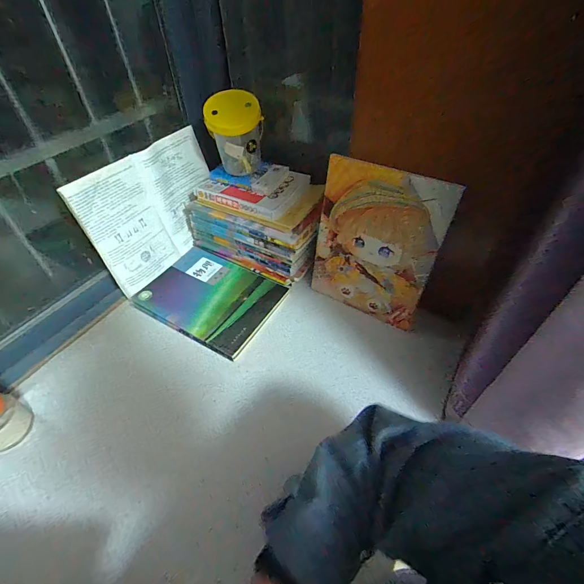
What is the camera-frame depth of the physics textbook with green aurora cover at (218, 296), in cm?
74.3
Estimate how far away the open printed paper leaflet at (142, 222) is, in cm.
77.3
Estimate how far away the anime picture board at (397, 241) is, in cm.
63.0
